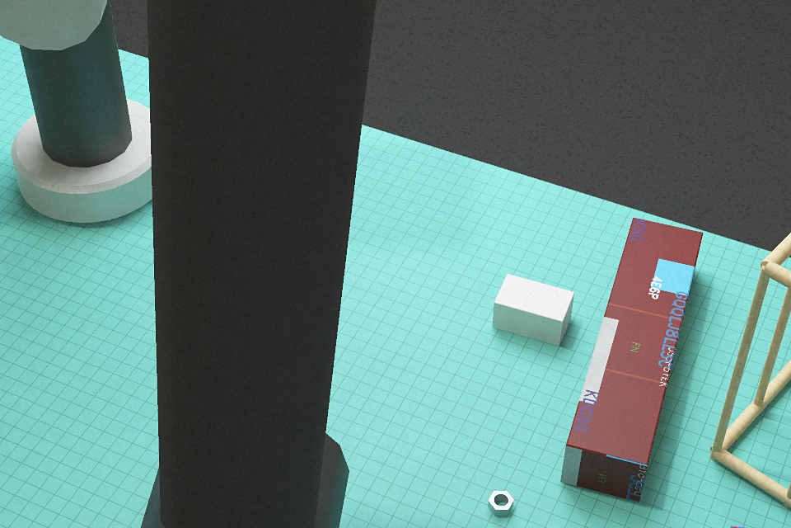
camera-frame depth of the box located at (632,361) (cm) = 83.3
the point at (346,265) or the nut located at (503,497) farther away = point at (346,265)
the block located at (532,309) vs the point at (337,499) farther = block located at (532,309)
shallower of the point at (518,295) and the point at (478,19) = point at (518,295)
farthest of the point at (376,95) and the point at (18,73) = point at (376,95)
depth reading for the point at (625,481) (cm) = 79.4
